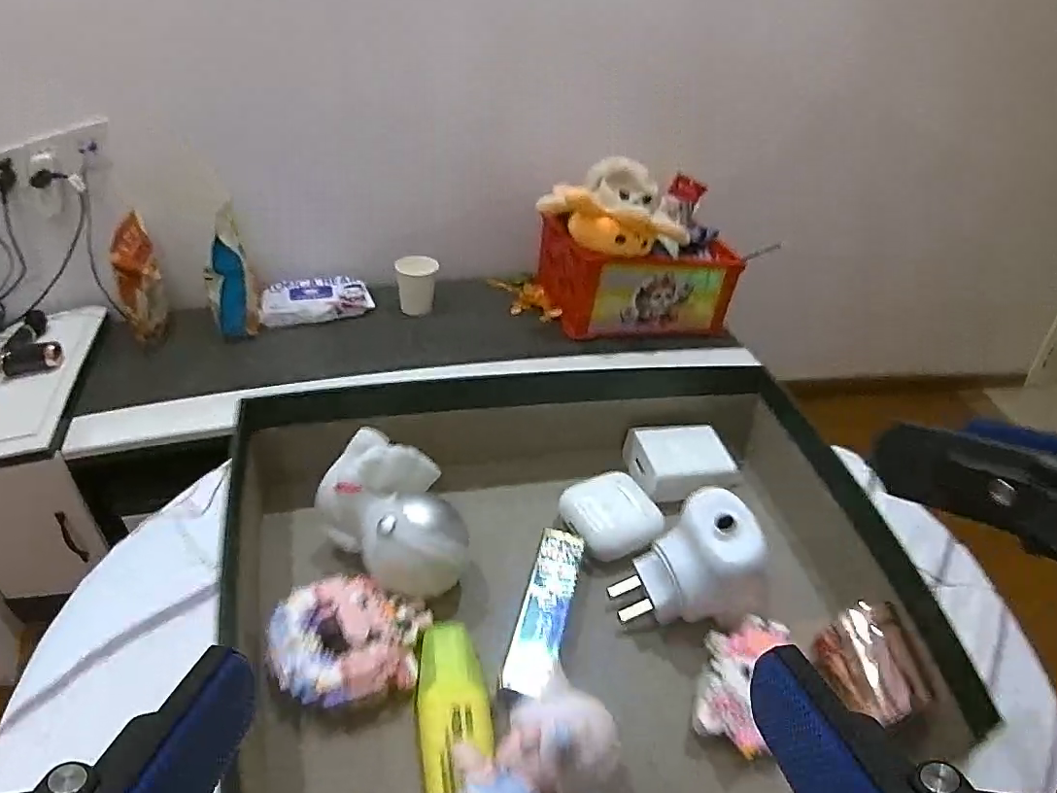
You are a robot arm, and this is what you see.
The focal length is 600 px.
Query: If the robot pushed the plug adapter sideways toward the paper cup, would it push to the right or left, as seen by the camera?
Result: left
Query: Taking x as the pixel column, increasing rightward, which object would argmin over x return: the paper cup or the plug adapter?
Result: the paper cup
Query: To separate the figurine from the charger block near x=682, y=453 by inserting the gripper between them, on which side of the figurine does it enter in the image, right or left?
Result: right
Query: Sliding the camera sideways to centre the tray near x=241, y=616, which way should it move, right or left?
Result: left
